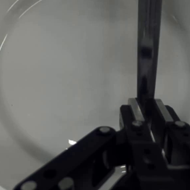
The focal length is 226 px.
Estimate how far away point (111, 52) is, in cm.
18.8
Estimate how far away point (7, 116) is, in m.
0.210
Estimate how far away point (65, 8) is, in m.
0.178
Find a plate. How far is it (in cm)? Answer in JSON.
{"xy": [58, 67], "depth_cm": 19.4}
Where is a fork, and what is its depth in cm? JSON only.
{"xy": [149, 33], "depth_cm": 14.9}
